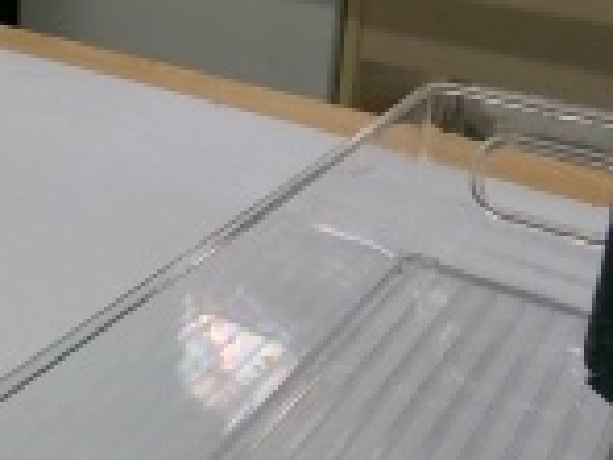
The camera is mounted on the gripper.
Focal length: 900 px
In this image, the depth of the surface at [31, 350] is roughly 29.1 centimetres.
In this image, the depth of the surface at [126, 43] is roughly 176.7 centimetres.
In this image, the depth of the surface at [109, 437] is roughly 19.9 centimetres.
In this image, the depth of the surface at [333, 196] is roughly 28.4 centimetres.
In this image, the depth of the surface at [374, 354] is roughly 31.2 centimetres.
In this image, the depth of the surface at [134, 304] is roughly 19.3 centimetres.
